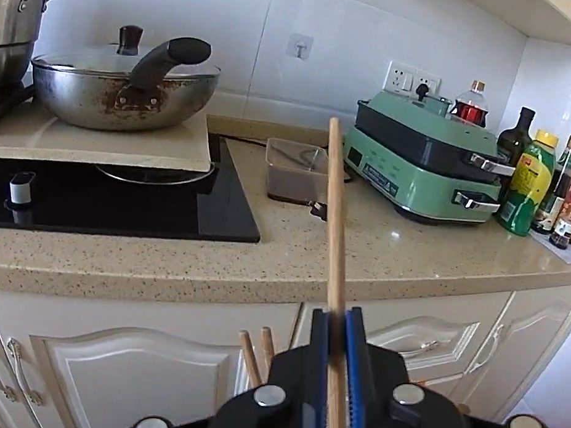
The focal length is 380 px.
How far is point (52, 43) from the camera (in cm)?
61.3
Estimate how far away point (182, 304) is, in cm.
39.1
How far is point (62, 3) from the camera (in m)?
0.577
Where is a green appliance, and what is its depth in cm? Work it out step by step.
Position in the image: (440, 170)
Edges: (393, 204), (455, 117)
Size in pixels = √((455 − 393)² + (204 − 117)²) = 107 px
True size ≈ 18.6 cm
Distance from the camera = focal length × true size ÷ size in pixels = 380 × 18.6 ÷ 107 = 66.1 cm
